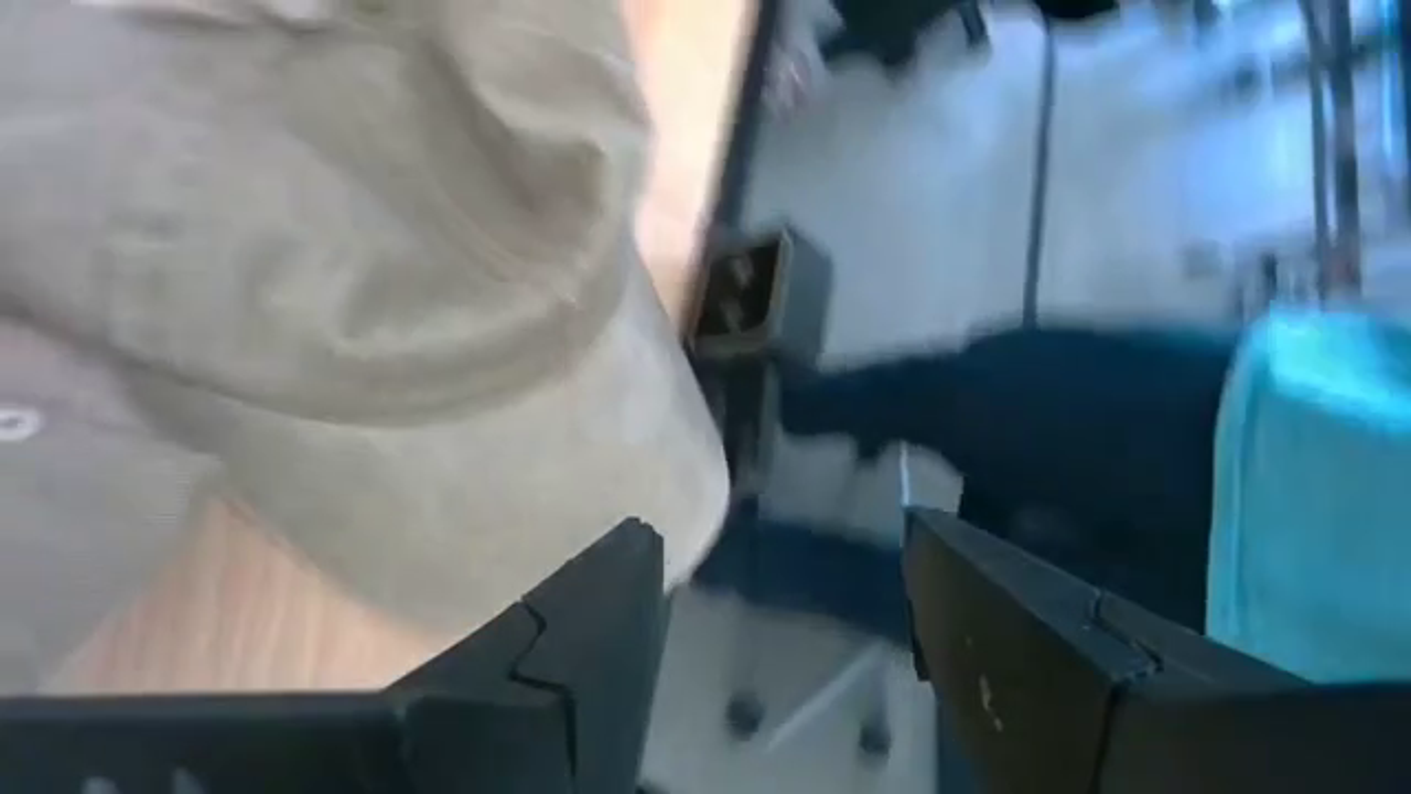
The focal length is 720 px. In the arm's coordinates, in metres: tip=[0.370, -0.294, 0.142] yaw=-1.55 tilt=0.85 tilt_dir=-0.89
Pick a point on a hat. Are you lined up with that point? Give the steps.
Hat: pixel (320, 184)
Where the gripper would land if it went straight down: (496, 516)
Offset right in the picture ≈ -0.046 m
Offset up in the picture ≈ 0.073 m
Picture right, in the arm's axes = (cos(yaw), sin(yaw)) = (cos(-1.55), sin(-1.55)) = (0.021, -1.000)
Picture up, in the arm's axes = (-sin(yaw), cos(yaw)) = (1.000, 0.021)
Move = offset right × picture right + offset up × picture up = -0.046 × (0.021, -1.000) + 0.073 × (1.000, 0.021) = (0.072, 0.048) m
Goal = tip + move = (0.370, -0.294) + (0.072, 0.048) = (0.442, -0.246) m
Length of the move = √(0.072² + 0.048²) = 0.087 m
Lined up (within 0.02 m)? 0.087 ≥ 0.02, so no
